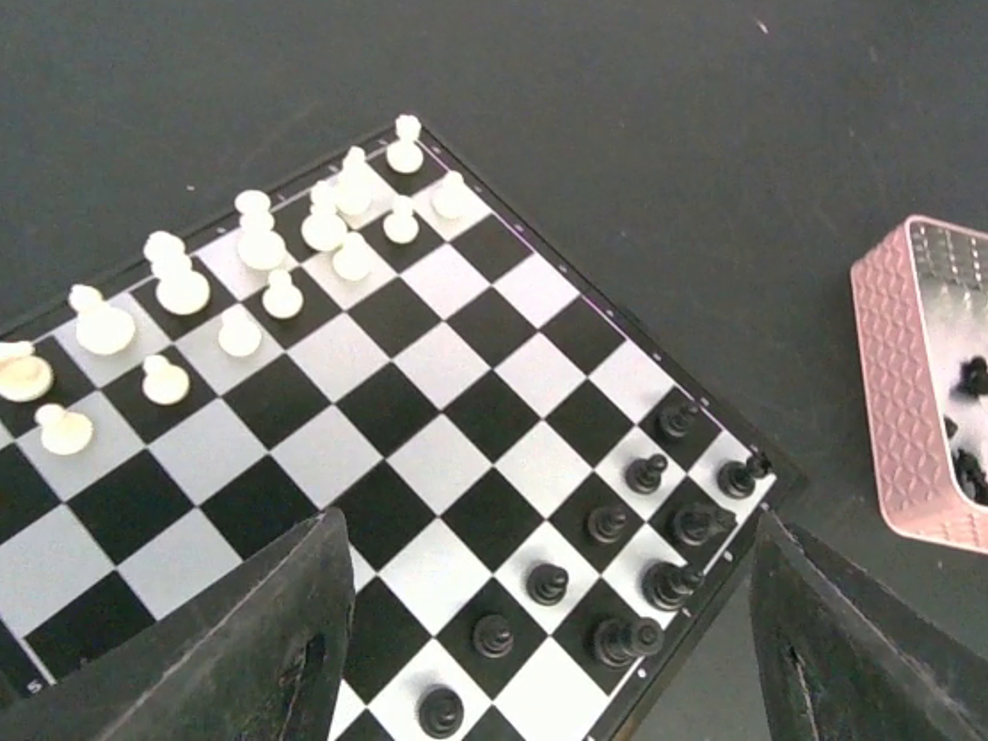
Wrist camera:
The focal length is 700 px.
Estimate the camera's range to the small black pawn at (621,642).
26.8 centimetres, roughly.
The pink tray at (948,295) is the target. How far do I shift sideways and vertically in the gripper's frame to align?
Move 24.5 centimetres right and 10.3 centimetres down.
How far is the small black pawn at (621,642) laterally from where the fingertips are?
2.5 centimetres right.
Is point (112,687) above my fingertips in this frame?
No.
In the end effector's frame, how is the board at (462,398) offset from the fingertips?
It's 4.1 centimetres left, 9.2 centimetres down and 18.8 centimetres forward.
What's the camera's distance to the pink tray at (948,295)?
Roughly 43.6 centimetres from the viewpoint.
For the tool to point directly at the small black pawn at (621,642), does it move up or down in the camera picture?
Down from the camera's view.
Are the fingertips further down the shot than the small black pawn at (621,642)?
No.
